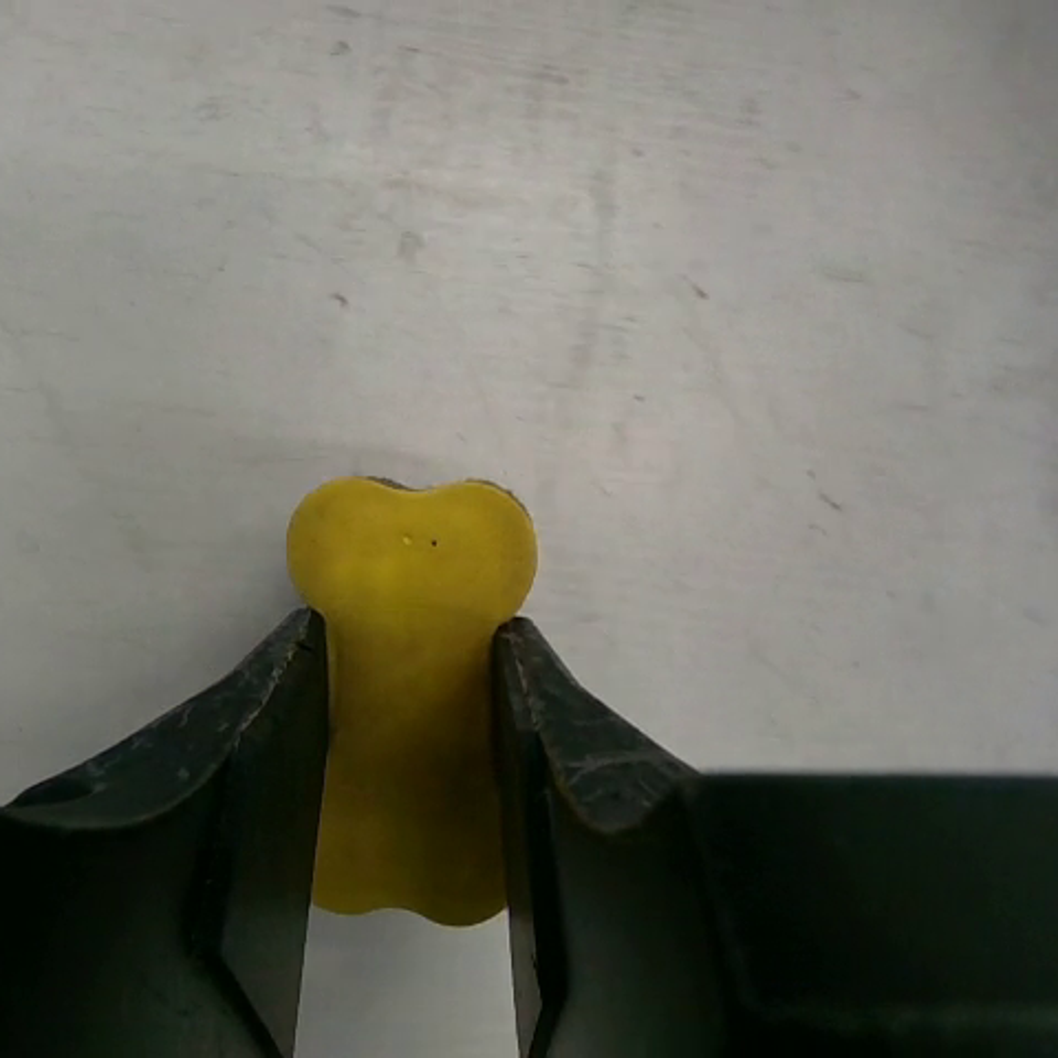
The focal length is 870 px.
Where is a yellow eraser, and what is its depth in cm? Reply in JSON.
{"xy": [411, 574], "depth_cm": 13.5}
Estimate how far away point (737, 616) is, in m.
0.194
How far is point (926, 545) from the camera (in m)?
0.202
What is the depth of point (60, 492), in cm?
17.3
